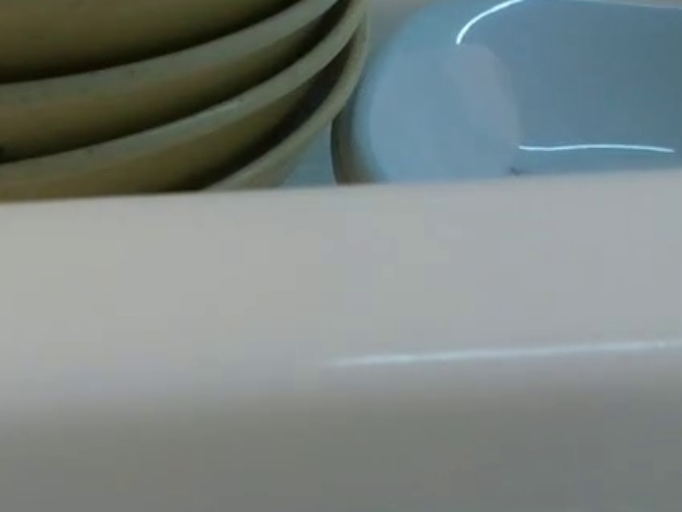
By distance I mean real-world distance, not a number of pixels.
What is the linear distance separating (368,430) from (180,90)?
108mm

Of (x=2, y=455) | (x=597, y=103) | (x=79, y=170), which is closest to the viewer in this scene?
(x=2, y=455)

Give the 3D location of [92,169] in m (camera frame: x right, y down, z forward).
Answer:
(-0.034, -0.012, 0.198)

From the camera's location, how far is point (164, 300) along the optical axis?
10.8cm

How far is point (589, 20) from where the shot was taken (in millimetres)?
320

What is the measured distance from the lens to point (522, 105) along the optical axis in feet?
1.026

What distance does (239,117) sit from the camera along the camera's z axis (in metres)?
0.219

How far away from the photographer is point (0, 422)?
0.101m

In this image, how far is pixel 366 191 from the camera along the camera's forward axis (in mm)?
119

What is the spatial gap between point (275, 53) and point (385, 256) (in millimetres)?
122

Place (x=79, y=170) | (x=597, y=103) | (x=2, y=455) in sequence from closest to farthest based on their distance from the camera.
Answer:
1. (x=2, y=455)
2. (x=79, y=170)
3. (x=597, y=103)

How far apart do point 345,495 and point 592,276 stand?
0.025 meters

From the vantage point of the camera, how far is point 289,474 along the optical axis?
11.1 centimetres

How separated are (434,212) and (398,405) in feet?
0.060

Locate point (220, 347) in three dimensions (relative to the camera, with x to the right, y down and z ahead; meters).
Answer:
(-0.009, 0.007, 0.105)

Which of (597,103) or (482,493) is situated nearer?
(482,493)

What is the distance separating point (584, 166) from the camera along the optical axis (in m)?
0.311

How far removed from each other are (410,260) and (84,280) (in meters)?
0.025

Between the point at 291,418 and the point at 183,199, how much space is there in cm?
2.1

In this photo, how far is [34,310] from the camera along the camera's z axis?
10.6 cm

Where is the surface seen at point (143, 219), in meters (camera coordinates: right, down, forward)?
(-0.015, -0.003, 0.114)

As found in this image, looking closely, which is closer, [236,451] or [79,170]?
[236,451]
